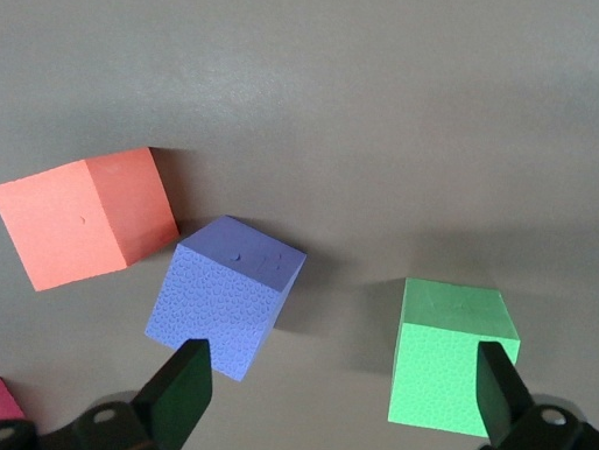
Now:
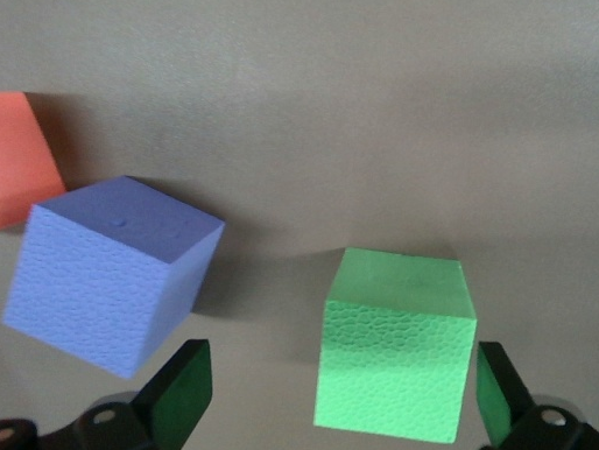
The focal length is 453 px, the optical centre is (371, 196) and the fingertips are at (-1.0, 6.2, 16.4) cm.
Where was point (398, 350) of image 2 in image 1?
[458, 363]
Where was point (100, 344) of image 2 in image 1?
[221, 353]
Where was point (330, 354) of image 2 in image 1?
[405, 365]
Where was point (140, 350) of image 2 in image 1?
[251, 359]
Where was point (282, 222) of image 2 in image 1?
[352, 254]
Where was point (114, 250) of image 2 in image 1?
[238, 280]
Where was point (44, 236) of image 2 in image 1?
[184, 268]
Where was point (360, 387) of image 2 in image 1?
[426, 391]
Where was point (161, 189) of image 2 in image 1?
[255, 227]
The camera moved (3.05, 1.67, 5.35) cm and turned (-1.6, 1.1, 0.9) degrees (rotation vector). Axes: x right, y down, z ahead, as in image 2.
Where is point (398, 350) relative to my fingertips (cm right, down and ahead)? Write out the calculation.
Match in image 1: (458, 363)
Lens distortion: small
Corrected for the turn = (458, 363) rotated by (1.6, -1.1, -0.9) degrees = (451, 347)
Disparity in x = 451 - 398 = 53 px
Pixels from centre = 451 - 371 = 80 px
Depth = (focal length · move right - pixels from centre · move ahead) / disparity = (453 · 3.05 - 80 · 5.35) / 53 = (1381.65 - 428) / 53 = 953.65 / 53 = 18.0 cm
Right of the camera = (x - centre x) · depth / focal length = (398 - 371) · 18.0 / 453 = 1.1 cm
Down from the camera = (y - centre y) · depth / focal length = (350 - 196) · 18.0 / 453 = 6.1 cm
From the fingertips = (right, down, depth) - fingertips = (1.1, 6.1, 18.0) - (-1.0, 6.2, 16.4) = (2.1, -0.1, 1.6) cm
Between the fingers? no
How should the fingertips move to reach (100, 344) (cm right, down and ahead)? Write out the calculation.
Match in image 1: (221, 353)
Lens distortion: small
Corrected for the turn = (221, 353) rotated by (1.6, -1.1, -0.9) degrees = (215, 342)
Disparity in x = 215 - 100 = 115 px
Pixels from centre = 215 - 371 = -156 px
Depth = (focal length · move right - pixels from centre · move ahead) / disparity = (453 · 3.05 - (-156) · 5.35) / 115 = (1381.65 - (-834.6)) / 115 = 2216.25 / 115 = 19.3 cm
Right of the camera ≈ -11.7 cm
Down from the camera ≈ 6.4 cm
From the fingertips = (right, down, depth) - fingertips = (-11.7, 6.4, 19.3) - (-1.0, 6.2, 16.4) = (-10.7, 0.2, 2.9) cm
Between the fingers? no
